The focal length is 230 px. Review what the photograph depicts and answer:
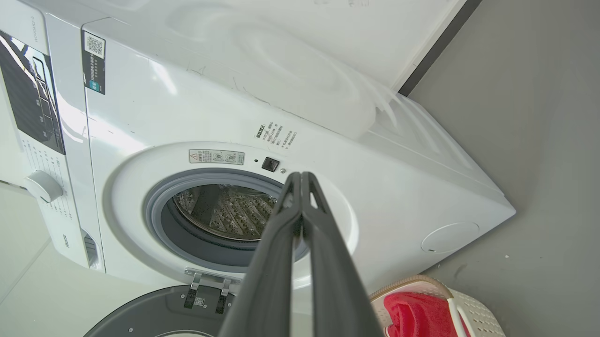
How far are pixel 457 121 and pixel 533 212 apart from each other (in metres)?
0.31

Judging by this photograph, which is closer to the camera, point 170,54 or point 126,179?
point 170,54

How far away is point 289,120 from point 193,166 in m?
0.18

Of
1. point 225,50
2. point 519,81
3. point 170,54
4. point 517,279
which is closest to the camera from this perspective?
point 170,54

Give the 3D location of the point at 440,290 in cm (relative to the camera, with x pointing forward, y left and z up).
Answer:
(37.9, -23.9, -21.1)

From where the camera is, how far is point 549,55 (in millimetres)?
464

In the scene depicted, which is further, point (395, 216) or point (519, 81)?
point (519, 81)

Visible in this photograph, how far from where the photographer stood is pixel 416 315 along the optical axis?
1.359 feet

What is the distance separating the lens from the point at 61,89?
0.26m

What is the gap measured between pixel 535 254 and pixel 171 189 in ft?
2.14

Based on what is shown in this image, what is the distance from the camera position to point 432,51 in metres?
0.79

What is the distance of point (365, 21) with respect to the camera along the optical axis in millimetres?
737

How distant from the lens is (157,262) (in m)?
0.55

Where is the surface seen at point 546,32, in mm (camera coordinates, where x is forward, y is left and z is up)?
(479, -558, 299)

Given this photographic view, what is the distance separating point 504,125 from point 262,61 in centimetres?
55.9

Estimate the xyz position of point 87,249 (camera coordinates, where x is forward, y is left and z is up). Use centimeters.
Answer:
(49.3, 46.6, -18.6)

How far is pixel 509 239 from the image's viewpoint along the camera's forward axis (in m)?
0.44

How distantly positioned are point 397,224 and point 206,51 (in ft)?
1.38

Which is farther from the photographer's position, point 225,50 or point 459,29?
point 459,29

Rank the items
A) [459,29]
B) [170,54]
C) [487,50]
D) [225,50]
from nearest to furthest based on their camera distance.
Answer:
[170,54]
[225,50]
[487,50]
[459,29]

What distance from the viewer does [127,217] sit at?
44.2cm

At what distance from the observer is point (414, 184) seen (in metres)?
0.36

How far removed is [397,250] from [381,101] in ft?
1.15
